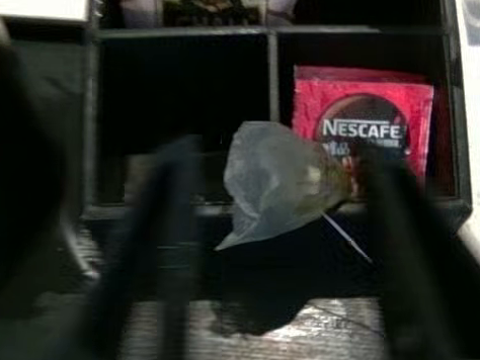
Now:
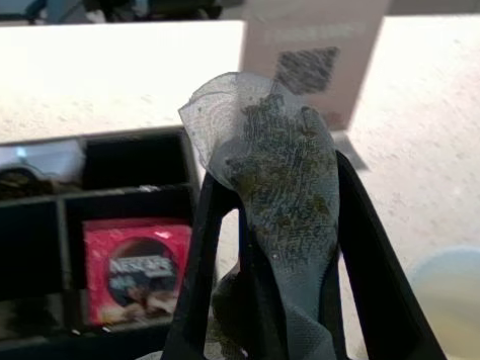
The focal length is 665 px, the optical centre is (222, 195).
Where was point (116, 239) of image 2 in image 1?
[335, 93]
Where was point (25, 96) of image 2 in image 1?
out of view
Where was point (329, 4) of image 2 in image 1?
out of view
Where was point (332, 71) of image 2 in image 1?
out of view
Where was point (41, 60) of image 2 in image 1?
out of view
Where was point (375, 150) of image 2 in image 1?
out of view
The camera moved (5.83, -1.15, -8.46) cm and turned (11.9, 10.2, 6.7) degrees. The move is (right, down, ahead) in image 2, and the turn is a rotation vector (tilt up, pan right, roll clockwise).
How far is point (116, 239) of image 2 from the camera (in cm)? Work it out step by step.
Match in image 1: (335, 93)
Lens distortion: small
Without the rotation = (335, 93) rotated by (-11.9, -10.2, -6.7) degrees = (210, 227)
Parallax in x = 210 - 116 = 94 px
Pixels from centre = 210 - 222 = -12 px
Depth = (focal length * move right - pixels from centre * move ahead) / parallax = (665 * 5.83 - (-12) * (-8.46)) / 94 = (3876.95 - 101.52) / 94 = 3775.43 / 94 = 40.2 cm
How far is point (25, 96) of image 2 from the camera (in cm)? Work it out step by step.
Match in image 1: out of view, so can't triangulate
Depth by eye: about 55.1 cm
